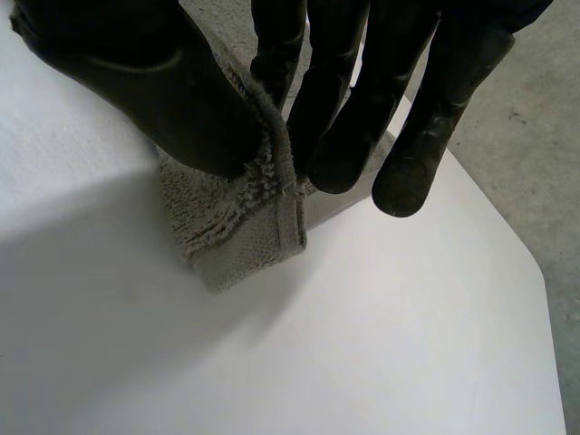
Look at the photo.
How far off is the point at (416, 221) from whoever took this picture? 0.350 m
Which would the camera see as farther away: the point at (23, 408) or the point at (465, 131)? the point at (465, 131)
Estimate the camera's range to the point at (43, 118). 0.153 m
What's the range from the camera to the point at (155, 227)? 0.161 m
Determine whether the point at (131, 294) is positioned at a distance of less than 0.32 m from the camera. yes
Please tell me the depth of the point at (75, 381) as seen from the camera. 0.116 m
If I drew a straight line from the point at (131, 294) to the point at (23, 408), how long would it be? 0.047 m
